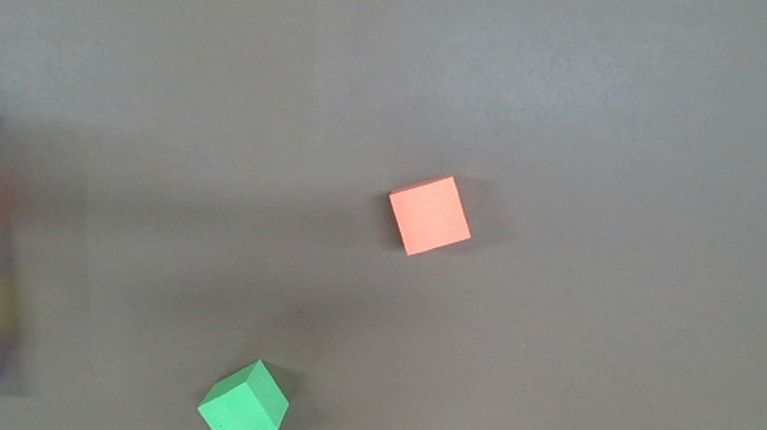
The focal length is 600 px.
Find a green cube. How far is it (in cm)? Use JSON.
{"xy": [246, 407], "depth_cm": 59.9}
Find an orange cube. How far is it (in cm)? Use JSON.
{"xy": [426, 207], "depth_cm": 55.6}
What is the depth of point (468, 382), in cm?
65.1
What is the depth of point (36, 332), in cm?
65.3
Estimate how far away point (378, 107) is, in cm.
59.5
